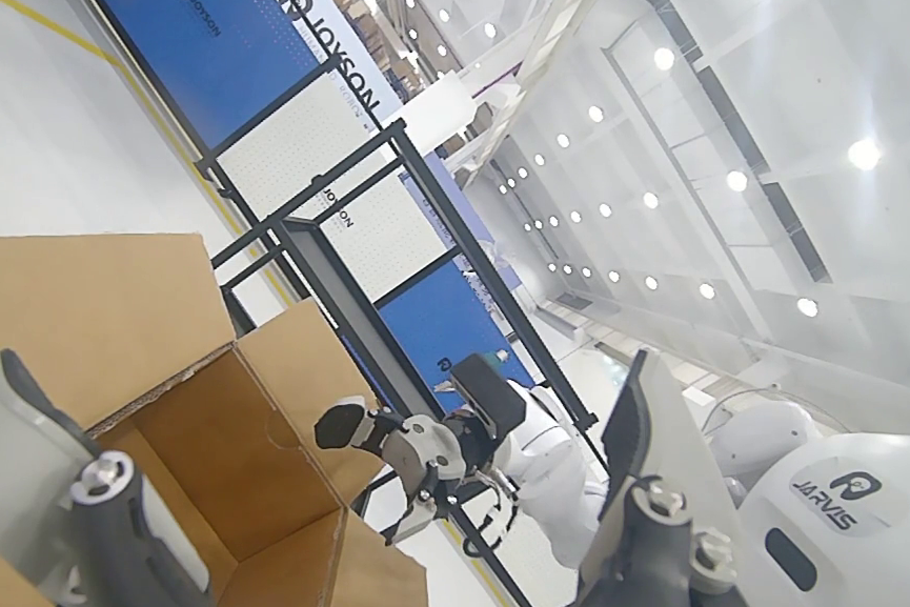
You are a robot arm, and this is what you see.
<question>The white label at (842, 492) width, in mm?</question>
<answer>81</answer>
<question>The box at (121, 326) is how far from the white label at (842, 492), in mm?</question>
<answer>569</answer>
